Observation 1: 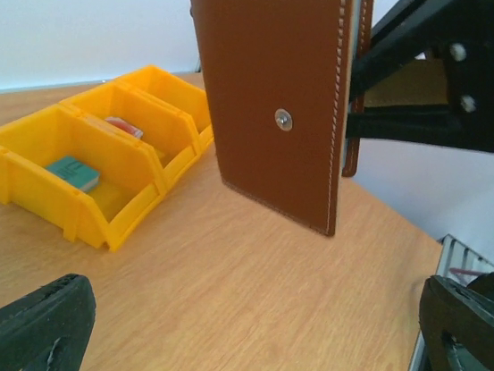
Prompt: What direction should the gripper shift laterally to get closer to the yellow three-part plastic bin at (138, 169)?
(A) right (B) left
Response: (B)

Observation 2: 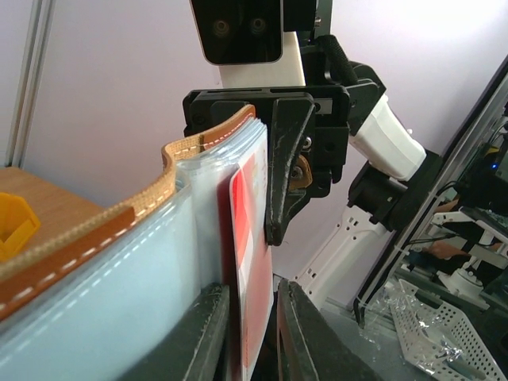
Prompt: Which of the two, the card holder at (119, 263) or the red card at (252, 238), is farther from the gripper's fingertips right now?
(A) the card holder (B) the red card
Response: (A)

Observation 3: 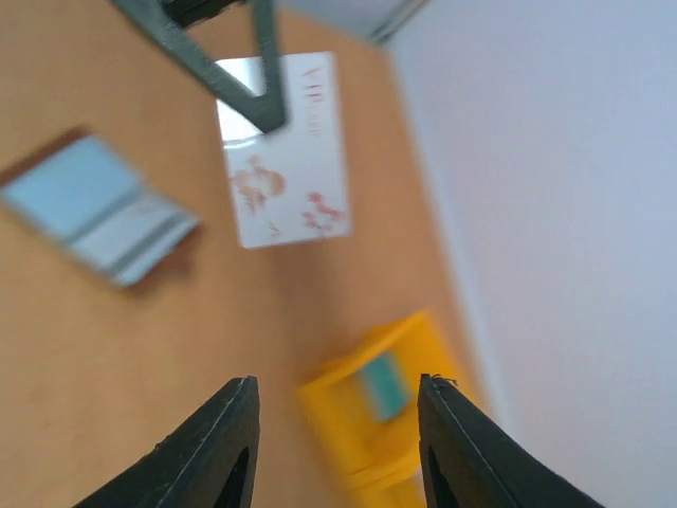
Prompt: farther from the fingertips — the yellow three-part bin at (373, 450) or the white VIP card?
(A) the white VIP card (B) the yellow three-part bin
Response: (B)

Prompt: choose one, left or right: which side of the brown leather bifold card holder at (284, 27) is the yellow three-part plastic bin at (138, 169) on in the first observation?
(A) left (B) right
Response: (A)

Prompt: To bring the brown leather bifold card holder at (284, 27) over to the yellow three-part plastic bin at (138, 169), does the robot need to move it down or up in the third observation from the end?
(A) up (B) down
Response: (B)

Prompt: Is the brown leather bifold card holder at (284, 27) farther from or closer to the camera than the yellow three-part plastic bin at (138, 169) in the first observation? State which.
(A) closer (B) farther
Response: (A)

